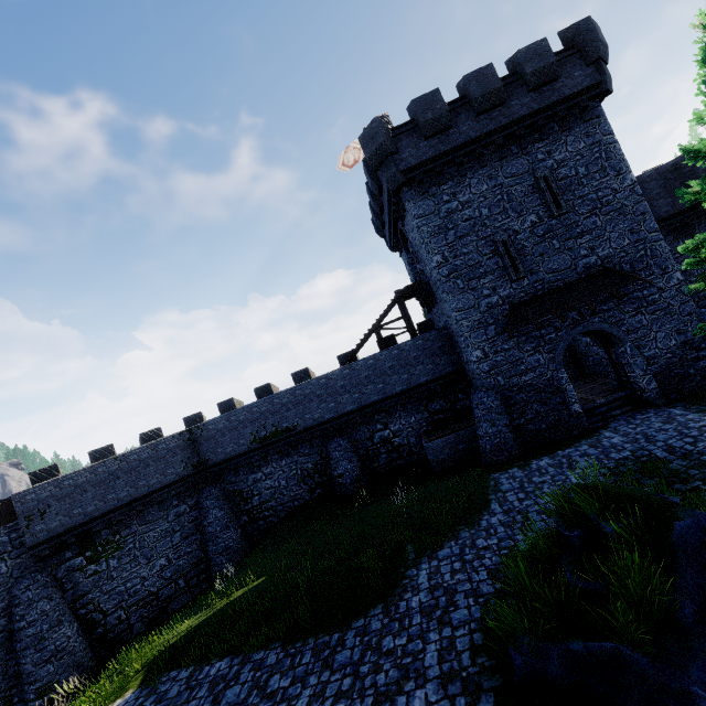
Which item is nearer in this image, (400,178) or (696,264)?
(696,264)

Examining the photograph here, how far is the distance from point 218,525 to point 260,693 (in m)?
13.9

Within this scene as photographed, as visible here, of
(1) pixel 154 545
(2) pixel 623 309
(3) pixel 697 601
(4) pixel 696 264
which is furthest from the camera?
(1) pixel 154 545

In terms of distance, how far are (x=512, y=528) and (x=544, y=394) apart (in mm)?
7905

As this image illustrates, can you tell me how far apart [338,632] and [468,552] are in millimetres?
4026

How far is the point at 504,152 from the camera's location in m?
16.6

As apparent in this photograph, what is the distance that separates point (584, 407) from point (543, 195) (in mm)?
10185

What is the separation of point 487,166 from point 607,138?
544 centimetres

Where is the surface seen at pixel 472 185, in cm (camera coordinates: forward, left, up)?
(1692, -574, 801)

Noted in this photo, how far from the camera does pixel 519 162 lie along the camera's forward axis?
16.7 metres

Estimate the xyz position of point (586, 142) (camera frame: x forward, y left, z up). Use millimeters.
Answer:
(16391, -10833, 9758)

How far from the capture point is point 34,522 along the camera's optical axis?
1670 centimetres

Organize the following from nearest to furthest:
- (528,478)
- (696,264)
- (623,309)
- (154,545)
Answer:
(696,264)
(528,478)
(623,309)
(154,545)

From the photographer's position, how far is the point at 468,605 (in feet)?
25.6

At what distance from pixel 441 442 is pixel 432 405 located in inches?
114

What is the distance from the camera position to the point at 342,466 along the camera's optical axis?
19781mm

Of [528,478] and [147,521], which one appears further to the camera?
[147,521]

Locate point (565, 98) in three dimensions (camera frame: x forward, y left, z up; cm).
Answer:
(1608, -967, 1158)

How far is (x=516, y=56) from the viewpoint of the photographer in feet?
52.6

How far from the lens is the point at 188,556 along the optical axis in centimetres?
2014

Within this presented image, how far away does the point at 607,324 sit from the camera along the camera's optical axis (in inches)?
631

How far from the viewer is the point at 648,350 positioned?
15.9 metres

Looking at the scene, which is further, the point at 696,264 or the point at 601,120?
the point at 601,120
